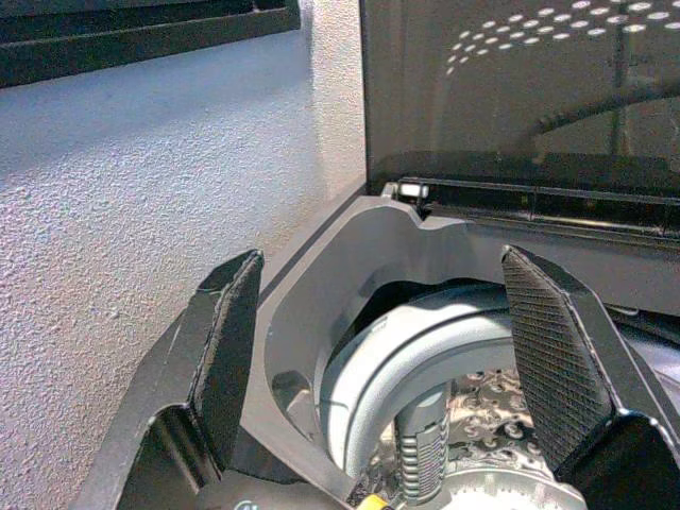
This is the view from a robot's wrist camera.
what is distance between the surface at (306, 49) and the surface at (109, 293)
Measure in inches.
16.2 in.
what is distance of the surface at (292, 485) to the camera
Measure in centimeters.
21.2 cm.
